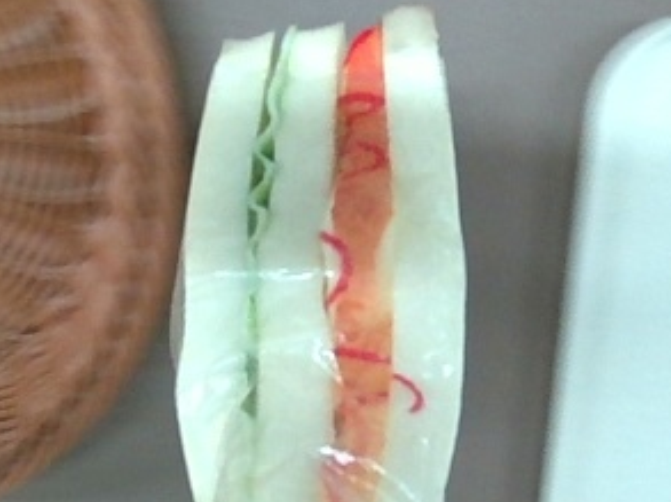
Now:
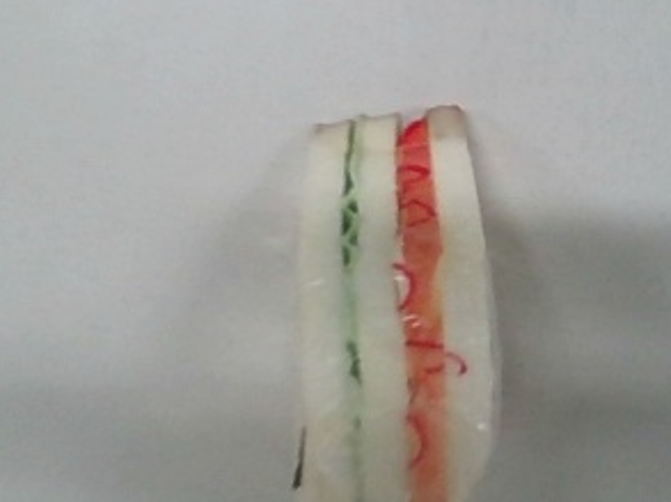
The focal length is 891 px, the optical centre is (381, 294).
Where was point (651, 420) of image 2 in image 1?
out of view
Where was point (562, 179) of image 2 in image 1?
out of view
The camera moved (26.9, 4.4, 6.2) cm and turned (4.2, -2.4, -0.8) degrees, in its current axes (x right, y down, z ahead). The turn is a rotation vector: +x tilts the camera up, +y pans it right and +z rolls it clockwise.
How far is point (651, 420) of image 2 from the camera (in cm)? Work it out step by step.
Same point in image 1: out of view, so can't triangulate
Estimated depth ≈ 29.5 cm
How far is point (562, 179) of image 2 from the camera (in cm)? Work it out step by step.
Same point in image 1: out of view, so can't triangulate
Estimated depth ≈ 27.6 cm
